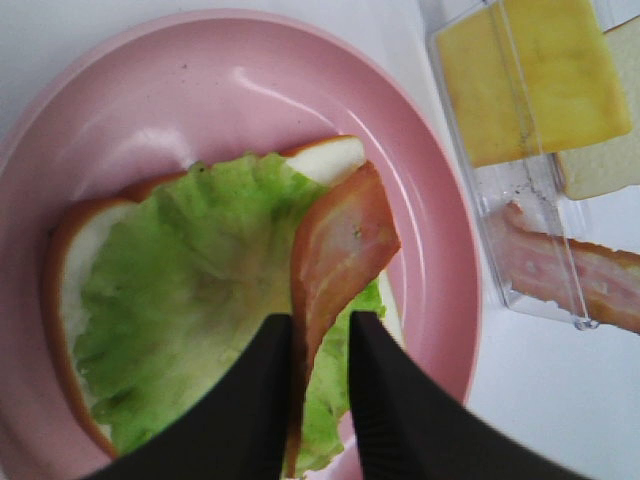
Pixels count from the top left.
Which is closer to where the photo was taken from, the spot at pixel (x=151, y=76) or the spot at pixel (x=235, y=137)? Reply in plain English. Answer: In the comparison between the spot at pixel (x=151, y=76) and the spot at pixel (x=235, y=137), the closer to the camera is the spot at pixel (x=151, y=76).
how far away is the spot at pixel (x=16, y=272) from the camera in this shot
Reply in plain English. Answer: The distance between the lens and the spot at pixel (x=16, y=272) is 14.4cm.
depth from camera for the spot at pixel (x=34, y=386)
Reply in plain English. Answer: In this image, the depth of the spot at pixel (x=34, y=386) is roughly 14.3cm.
From the camera, how far is the spot at pixel (x=123, y=429)? Reply in plain English. Answer: Measured from the camera, the spot at pixel (x=123, y=429) is 14.4cm away.
Quick one: depth of the spot at pixel (x=146, y=16)? Reply in plain English. Answer: The estimated depth of the spot at pixel (x=146, y=16) from the camera is 18.6cm.
camera to the spot at pixel (x=343, y=85) distance pls
Reply in plain English. Answer: The camera is separated from the spot at pixel (x=343, y=85) by 21.4cm.
How far do you reckon the spot at pixel (x=343, y=85) is from the spot at pixel (x=16, y=272)? Reply in plain English. Answer: Going straight from the spot at pixel (x=343, y=85) to the spot at pixel (x=16, y=272) covers 14.1cm.
